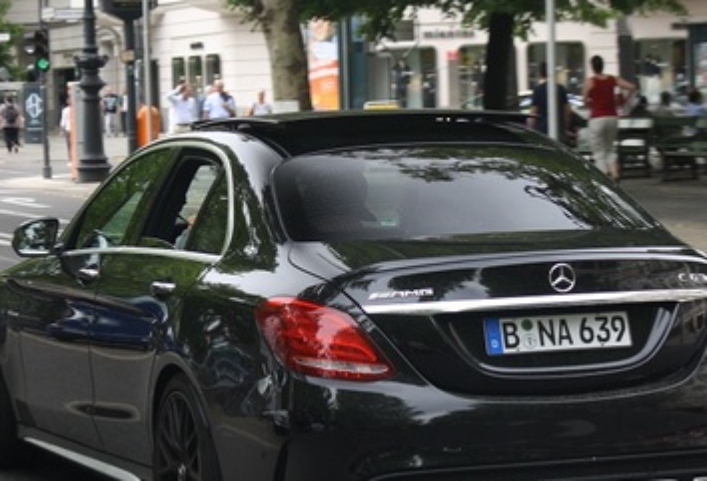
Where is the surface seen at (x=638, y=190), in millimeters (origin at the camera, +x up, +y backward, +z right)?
(727, -31633, 4143)

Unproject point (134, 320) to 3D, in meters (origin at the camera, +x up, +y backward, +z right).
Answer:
(-0.26, -7.10, -0.71)

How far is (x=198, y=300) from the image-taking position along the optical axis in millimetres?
6614

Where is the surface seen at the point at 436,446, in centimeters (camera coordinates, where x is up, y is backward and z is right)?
(-56, -595, 23)

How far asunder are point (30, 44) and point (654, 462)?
4228cm

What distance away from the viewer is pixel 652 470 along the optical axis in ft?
20.2

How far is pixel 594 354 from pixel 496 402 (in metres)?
0.34

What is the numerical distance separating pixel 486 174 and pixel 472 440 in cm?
120

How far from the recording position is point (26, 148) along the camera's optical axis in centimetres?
6908

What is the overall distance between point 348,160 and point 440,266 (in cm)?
87

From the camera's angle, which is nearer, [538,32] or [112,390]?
[112,390]

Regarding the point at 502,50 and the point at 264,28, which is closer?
the point at 264,28

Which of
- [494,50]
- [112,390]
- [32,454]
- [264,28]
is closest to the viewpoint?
[112,390]

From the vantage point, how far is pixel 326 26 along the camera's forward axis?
144 feet

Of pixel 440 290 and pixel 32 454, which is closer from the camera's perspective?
pixel 440 290

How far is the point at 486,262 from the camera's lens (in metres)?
6.14

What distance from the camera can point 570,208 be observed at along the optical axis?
6.79m

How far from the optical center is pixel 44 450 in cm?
848

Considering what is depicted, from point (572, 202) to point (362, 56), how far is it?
55.5m

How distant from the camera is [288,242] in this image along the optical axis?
21.2ft

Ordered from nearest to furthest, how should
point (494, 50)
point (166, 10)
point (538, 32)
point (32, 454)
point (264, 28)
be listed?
point (32, 454), point (264, 28), point (494, 50), point (538, 32), point (166, 10)

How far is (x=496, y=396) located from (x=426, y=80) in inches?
2159

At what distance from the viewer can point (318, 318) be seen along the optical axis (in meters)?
6.04
